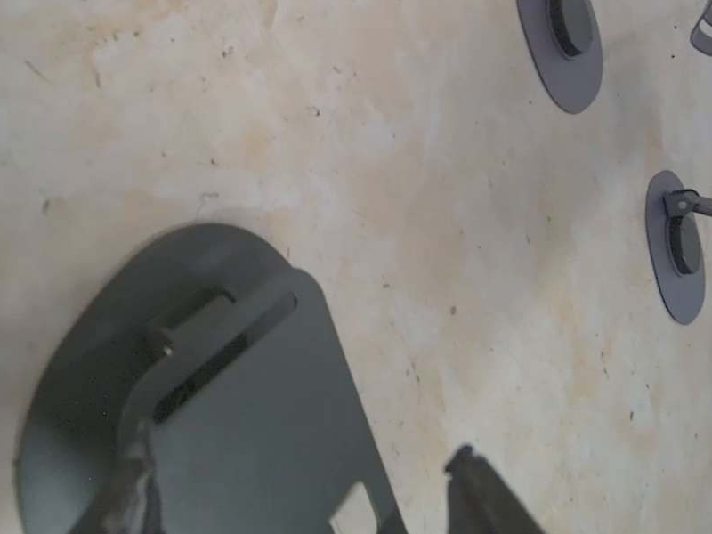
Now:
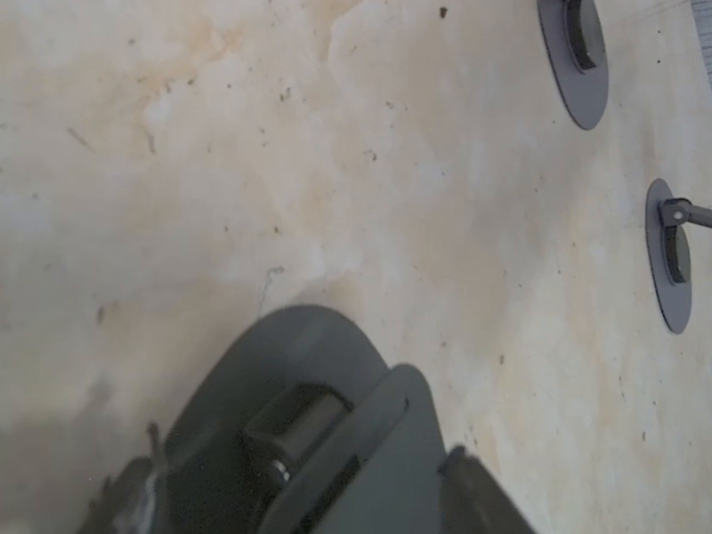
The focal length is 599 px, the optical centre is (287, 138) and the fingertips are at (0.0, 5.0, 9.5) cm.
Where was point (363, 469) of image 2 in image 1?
[250, 350]
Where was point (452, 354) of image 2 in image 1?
[395, 296]
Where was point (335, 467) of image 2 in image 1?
[219, 343]
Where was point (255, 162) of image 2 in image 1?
[195, 104]
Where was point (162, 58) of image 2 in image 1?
[111, 13]
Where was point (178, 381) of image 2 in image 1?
[107, 267]
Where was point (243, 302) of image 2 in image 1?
[176, 215]
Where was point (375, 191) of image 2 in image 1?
[317, 142]
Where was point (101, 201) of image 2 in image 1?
[50, 118]
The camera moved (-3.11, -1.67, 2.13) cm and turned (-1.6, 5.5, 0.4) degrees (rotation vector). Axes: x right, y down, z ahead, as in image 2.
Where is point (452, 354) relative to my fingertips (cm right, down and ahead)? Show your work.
In image 1: (395, 296)
Lens distortion: small
Corrected for the turn = (395, 296) rotated by (1.6, -5.5, -0.4) degrees = (337, 276)
Parallax in x = 337 - 452 = -115 px
Pixels from centre = 337 - 287 = 50 px
Depth = (focal length * move right - pixels from centre * move ahead) / parallax = (599 * (-3.11) - 50 * 2.13) / (-115) = (-1862.89 - 106.5) / (-115) = -1969.39 / (-115) = 17.1 cm
Right of the camera ~ 4.7 cm
Down from the camera ~ 5.8 cm
From the fingertips = (right, down, depth) - fingertips = (4.7, 5.8, 17.1) - (0.0, 5.0, 9.5) = (4.7, 0.8, 7.6) cm
Between the fingers? no
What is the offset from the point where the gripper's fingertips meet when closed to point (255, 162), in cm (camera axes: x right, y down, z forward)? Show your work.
In image 1: (195, 104)
Lens distortion: small
Corrected for the turn = (195, 104) rotated by (1.6, -5.5, -0.4) degrees = (135, 87)
Parallax in x = 135 - 255 = -120 px
Pixels from centre = 135 - 287 = -152 px
Depth = (focal length * move right - pixels from centre * move ahead) / parallax = (599 * (-3.11) - (-152) * 2.13) / (-120) = (-1862.89 - (-323.76)) / (-120) = -1539.13 / (-120) = 12.8 cm
Right of the camera = (x - centre x) * depth / focal length = (255 - 287) * 12.8 / 599 = -0.7 cm
Down from the camera = (y - centre y) * depth / focal length = (162 - 138) * 12.8 / 599 = 0.5 cm
From the fingertips = (right, down, depth) - fingertips = (-0.7, 0.5, 12.8) - (0.0, 5.0, 9.5) = (-0.7, -4.5, 3.3) cm
Between the fingers? no
